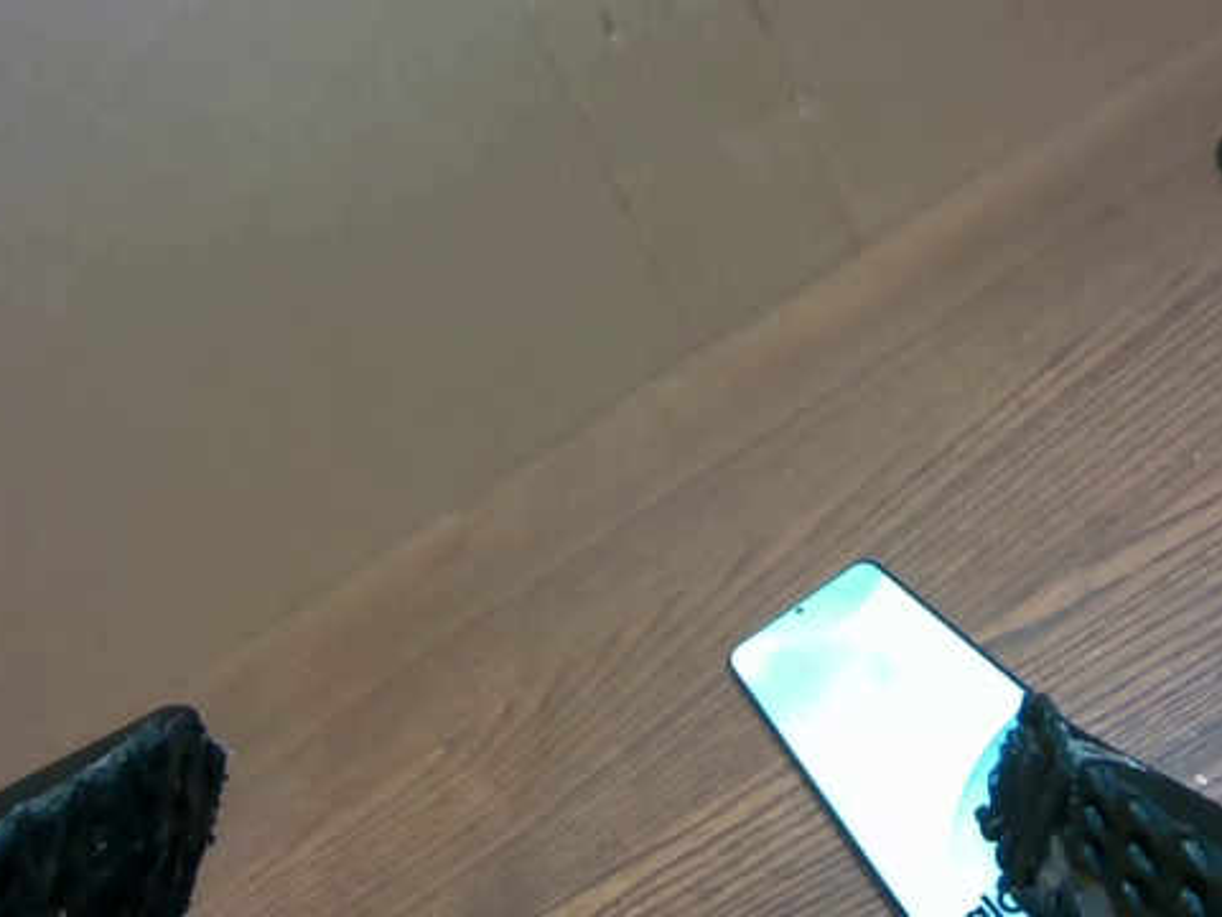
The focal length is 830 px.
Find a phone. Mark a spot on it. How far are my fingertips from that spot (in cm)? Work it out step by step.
Where the fingertips would meet: pixel (610, 752), depth ≈ 9.5 cm
Phone: pixel (884, 699), depth ≈ 28.8 cm
Ahead = object depth - fingertip depth = 28.8 - 9.5 = 19.3 cm
Right of the fingertips ≈ 9.4 cm
Down from the fingertips ≈ 5.0 cm
Straight-line distance = √(ahead² + right² + down²) = √(19.3² + 9.4² + 5.0²) = 22.0 cm
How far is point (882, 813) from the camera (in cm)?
25.5
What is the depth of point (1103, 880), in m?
0.080
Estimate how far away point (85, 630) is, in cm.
61.1
